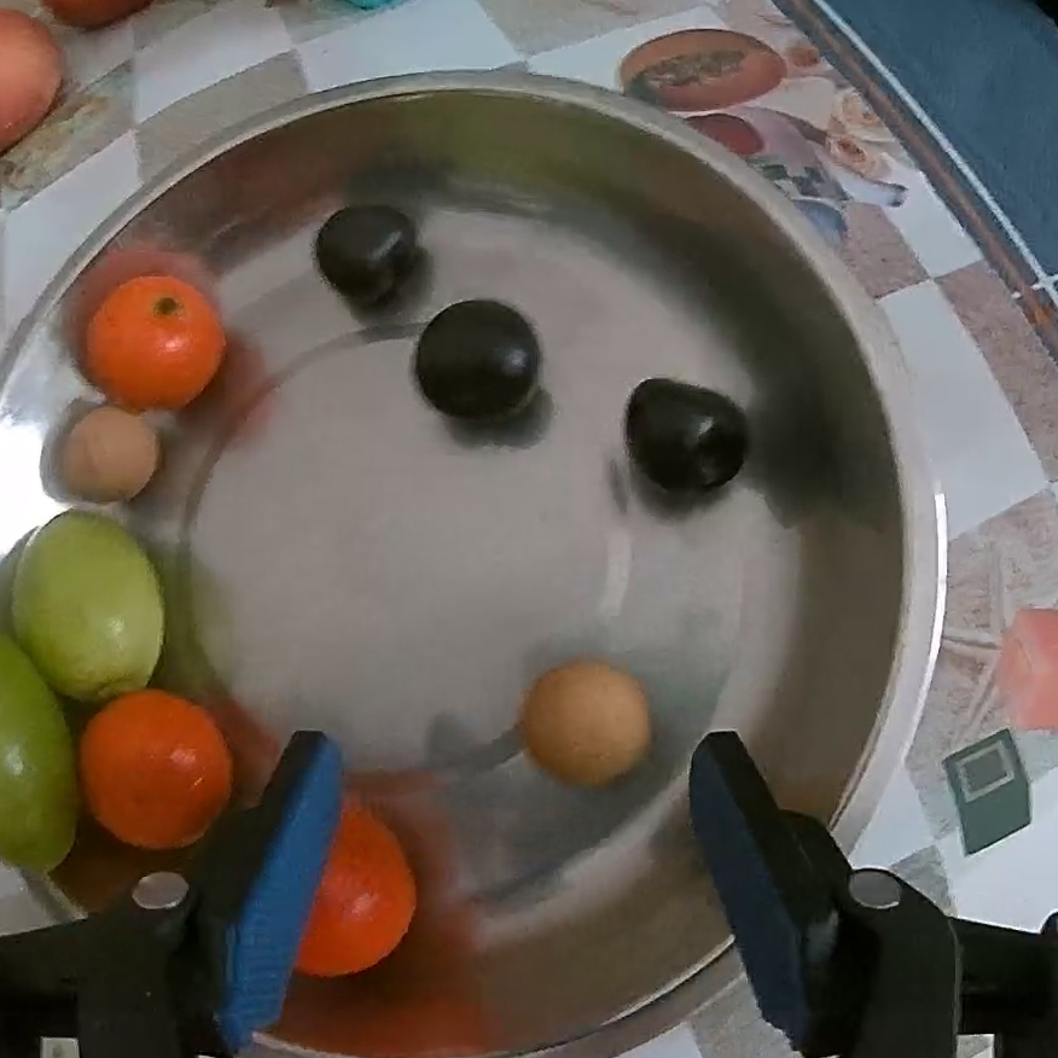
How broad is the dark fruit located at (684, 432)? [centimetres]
2.5 centimetres
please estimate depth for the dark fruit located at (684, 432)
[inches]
5.6 inches
